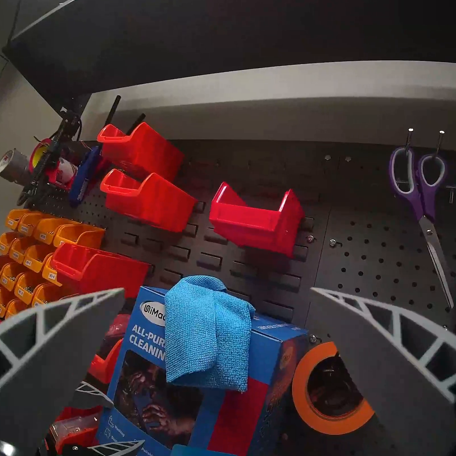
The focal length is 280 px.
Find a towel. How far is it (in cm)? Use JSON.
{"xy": [206, 320], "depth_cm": 26.6}
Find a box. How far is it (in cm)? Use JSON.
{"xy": [209, 439], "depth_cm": 23.7}
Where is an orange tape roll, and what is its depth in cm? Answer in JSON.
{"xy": [342, 424], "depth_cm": 29.9}
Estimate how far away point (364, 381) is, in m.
0.074
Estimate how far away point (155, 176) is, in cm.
44.6
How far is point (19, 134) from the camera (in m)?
1.499
